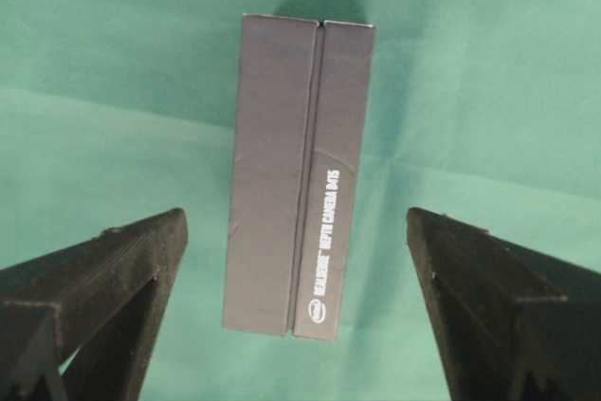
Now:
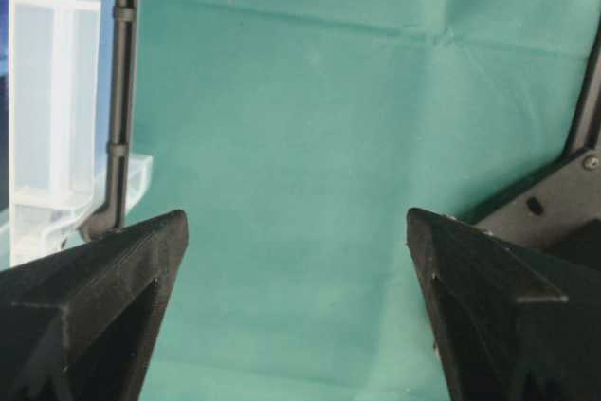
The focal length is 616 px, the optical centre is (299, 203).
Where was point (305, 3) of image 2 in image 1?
out of view
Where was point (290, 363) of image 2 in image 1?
out of view
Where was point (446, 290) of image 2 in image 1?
on the gripper
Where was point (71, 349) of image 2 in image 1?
on the gripper
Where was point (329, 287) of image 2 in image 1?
out of view
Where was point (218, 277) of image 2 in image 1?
out of view
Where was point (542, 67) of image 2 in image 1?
out of view
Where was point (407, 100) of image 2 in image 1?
out of view
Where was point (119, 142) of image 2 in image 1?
out of view
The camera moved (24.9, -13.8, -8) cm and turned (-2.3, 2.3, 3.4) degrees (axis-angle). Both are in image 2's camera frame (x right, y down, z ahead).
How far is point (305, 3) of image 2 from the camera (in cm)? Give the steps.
Same point in image 1: out of view, so can't triangulate
Estimated depth ≈ 35.0 cm
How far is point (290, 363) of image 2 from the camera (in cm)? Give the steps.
Same point in image 1: out of view, so can't triangulate
Estimated depth ≈ 42.5 cm
